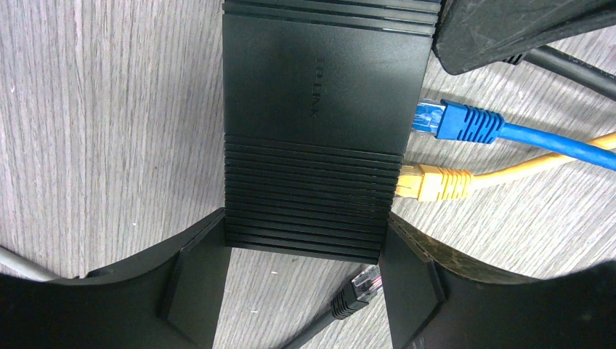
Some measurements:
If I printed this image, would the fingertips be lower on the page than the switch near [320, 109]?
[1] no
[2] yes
2
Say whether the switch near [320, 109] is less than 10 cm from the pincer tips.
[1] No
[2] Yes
2
